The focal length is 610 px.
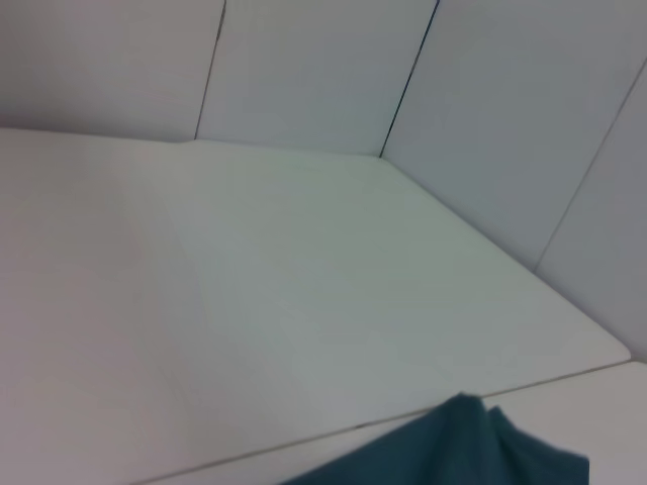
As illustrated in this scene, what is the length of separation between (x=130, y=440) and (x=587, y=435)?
443mm

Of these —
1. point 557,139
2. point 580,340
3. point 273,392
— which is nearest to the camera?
point 273,392

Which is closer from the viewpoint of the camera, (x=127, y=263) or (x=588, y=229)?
(x=127, y=263)

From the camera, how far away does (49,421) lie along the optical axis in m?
0.434

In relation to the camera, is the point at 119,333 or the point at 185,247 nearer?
the point at 119,333

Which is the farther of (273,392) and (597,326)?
(597,326)

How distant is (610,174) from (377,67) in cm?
43.6

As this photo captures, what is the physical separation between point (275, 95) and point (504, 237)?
1.431 feet

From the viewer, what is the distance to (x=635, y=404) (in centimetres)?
70.2

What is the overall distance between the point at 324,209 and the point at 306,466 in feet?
1.581

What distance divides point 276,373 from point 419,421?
0.135m

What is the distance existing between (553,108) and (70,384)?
762mm

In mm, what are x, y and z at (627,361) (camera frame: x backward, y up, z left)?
(-791, -146, -394)

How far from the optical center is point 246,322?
0.604 metres

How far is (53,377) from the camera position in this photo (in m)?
0.469

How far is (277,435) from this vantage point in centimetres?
48.9

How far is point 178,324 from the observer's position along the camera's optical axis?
1.864 ft

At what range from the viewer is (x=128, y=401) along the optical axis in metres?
0.472

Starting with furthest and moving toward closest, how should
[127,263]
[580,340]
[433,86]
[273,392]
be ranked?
[433,86]
[580,340]
[127,263]
[273,392]

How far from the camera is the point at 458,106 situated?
1.056 meters

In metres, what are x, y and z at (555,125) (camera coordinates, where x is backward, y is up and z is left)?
(-0.914, 0.178, -0.350)

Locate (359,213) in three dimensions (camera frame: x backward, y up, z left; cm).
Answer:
(-93.1, 5.0, -6.4)

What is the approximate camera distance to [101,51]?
32.69 inches
